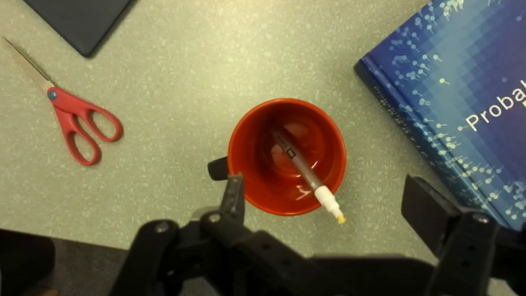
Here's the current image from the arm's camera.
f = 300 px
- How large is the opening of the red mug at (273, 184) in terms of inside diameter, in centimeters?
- 8.2 centimetres
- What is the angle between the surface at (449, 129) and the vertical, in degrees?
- 90 degrees
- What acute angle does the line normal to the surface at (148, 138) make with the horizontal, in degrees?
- 90 degrees
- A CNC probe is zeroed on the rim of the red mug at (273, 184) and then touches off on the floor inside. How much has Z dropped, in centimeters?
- 8.2 centimetres
